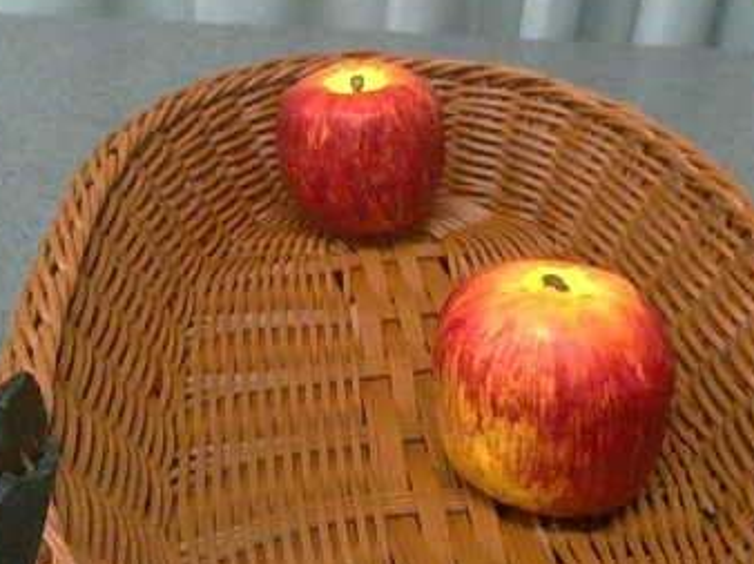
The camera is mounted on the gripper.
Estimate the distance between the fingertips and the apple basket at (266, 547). 16 cm
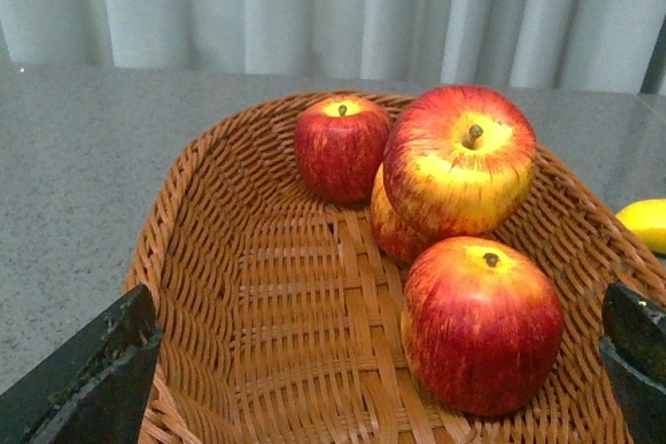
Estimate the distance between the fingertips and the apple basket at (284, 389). 16 cm
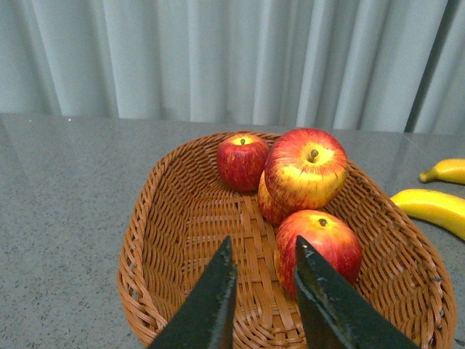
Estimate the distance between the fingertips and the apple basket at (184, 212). 24 cm
